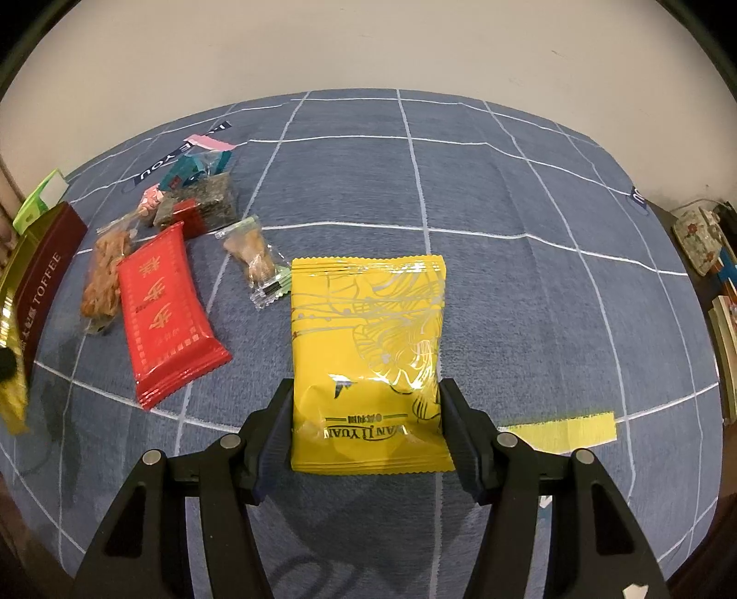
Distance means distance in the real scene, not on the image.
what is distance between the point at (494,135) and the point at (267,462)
344 mm
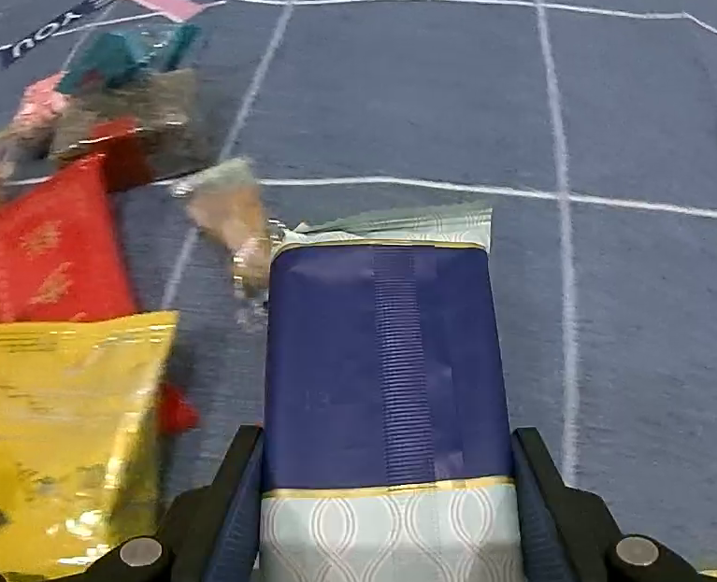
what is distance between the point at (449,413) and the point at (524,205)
97 mm
